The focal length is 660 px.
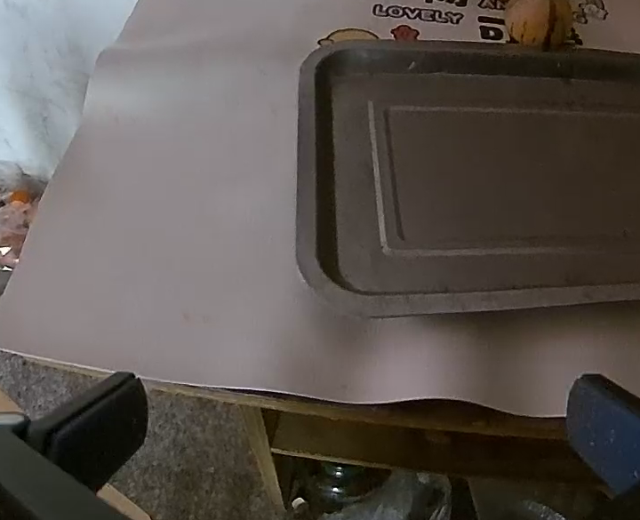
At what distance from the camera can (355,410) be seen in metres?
0.303

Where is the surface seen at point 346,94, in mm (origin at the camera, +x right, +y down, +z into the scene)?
(16, -104, 407)

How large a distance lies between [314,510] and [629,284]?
62.1 cm

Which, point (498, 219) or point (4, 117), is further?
point (4, 117)

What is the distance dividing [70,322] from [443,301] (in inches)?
7.37

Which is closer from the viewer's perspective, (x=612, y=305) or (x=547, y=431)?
(x=547, y=431)

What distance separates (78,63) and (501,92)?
64.3cm

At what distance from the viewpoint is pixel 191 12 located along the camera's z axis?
458mm

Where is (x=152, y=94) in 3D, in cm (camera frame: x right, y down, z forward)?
(-10.9, -10.6, 40.8)

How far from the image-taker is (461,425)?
301 mm

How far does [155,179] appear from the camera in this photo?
37.1 centimetres

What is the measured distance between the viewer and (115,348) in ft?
1.027

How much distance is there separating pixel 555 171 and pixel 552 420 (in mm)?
155

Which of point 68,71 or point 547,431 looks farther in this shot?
point 68,71

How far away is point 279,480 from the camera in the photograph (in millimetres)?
737

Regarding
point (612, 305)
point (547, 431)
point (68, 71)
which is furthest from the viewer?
point (68, 71)

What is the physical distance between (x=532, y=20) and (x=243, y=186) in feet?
0.751

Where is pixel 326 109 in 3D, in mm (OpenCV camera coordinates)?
(4, -91, 392)

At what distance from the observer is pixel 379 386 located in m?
0.301

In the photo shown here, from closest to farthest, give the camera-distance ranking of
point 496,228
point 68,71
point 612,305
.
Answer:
point 612,305 → point 496,228 → point 68,71

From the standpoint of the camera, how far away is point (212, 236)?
1.146 feet

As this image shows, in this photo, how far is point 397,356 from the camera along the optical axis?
308 mm
